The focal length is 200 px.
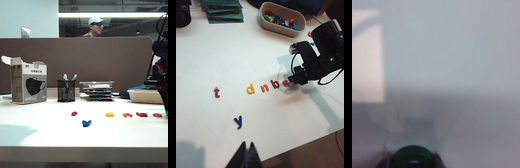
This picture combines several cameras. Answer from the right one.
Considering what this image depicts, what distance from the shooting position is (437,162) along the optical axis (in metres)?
0.090

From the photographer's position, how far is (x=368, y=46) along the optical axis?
0.089 m

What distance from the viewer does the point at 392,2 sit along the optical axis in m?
0.084

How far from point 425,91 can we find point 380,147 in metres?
0.037

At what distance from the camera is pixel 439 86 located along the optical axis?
0.311 ft

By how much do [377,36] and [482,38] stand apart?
4.5 cm

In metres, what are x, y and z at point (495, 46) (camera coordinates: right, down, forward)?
(0.026, -0.016, 0.090)

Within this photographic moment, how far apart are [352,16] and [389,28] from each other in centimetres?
1.6

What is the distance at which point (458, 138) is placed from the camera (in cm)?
10.3

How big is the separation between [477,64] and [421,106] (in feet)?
0.106

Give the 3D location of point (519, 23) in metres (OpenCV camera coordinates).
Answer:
(0.036, -0.026, 0.088)

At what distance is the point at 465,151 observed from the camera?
105mm

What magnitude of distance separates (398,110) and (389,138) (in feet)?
0.051

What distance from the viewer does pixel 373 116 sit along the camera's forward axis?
0.323 ft

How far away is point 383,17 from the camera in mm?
86

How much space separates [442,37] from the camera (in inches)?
3.48

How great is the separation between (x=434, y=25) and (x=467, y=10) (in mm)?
15

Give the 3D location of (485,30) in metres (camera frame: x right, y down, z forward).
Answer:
(0.021, -0.023, 0.088)
